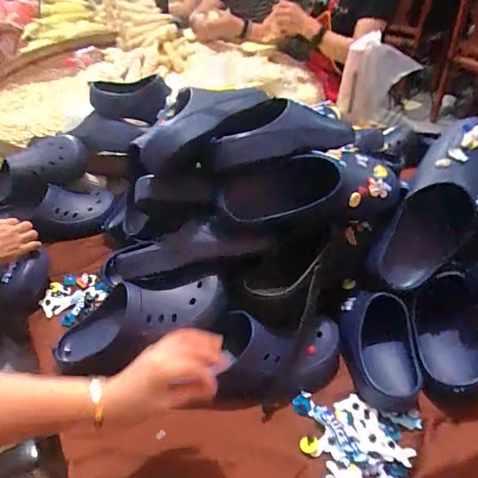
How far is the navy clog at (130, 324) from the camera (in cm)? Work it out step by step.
Edge pixels: (54, 359), (222, 280)
Physical size ≈ 28.2 cm
Size in the image = √((222 − 54)² + (359 − 280)²) = 186 px
Focal length ≈ 400 px
Distance from the camera = focal length × physical size / size in the image = 400 × 28.2 / 186 = 60.6 cm
